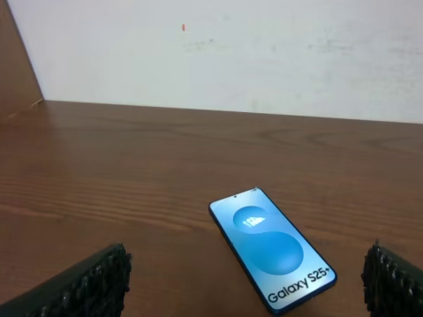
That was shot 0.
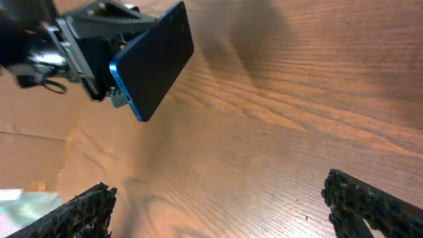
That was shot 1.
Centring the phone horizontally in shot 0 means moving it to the left.
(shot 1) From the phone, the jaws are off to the right as seen in the photo.
